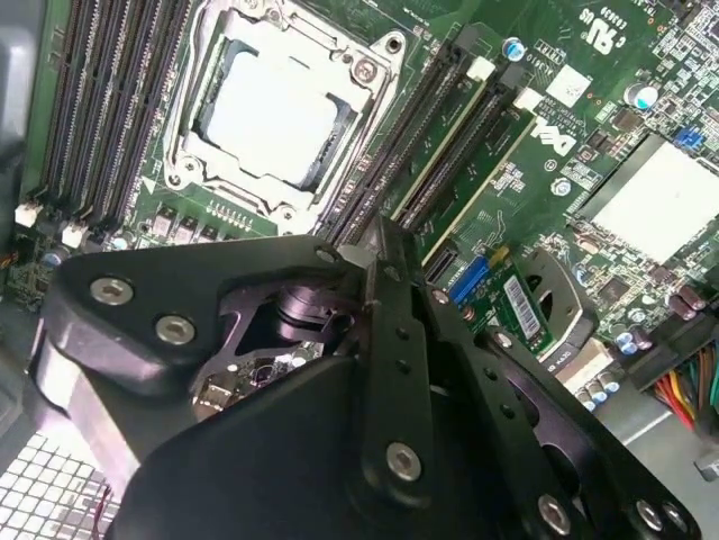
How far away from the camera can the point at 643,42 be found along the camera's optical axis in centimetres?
16.3

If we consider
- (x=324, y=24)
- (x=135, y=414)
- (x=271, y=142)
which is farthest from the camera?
(x=271, y=142)

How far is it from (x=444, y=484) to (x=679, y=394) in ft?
0.659

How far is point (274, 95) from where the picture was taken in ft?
0.559

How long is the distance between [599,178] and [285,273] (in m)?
0.155

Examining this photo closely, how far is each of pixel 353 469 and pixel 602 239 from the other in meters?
0.188

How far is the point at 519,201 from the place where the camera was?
0.198 meters

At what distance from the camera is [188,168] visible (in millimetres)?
190

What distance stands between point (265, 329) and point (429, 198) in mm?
111

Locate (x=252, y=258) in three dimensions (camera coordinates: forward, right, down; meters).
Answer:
(0.099, -0.023, -0.002)

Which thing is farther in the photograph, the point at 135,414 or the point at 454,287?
the point at 454,287

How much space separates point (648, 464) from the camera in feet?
0.739

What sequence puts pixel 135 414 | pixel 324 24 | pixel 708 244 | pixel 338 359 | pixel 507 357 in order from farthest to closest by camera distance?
pixel 708 244
pixel 324 24
pixel 507 357
pixel 338 359
pixel 135 414

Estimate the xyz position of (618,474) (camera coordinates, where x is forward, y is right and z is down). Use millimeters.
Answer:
(89, 53, 42)

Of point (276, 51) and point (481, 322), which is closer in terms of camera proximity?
point (276, 51)

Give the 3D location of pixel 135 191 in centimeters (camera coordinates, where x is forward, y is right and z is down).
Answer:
(20.2, -10.1, -3.4)

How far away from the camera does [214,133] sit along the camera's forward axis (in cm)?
17.9

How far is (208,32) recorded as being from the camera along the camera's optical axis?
0.531 ft

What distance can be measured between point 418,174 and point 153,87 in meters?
0.111

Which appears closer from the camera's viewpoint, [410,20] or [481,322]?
[410,20]

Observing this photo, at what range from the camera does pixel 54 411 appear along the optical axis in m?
0.074

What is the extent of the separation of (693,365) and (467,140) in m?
0.158

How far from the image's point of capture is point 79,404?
0.227 ft
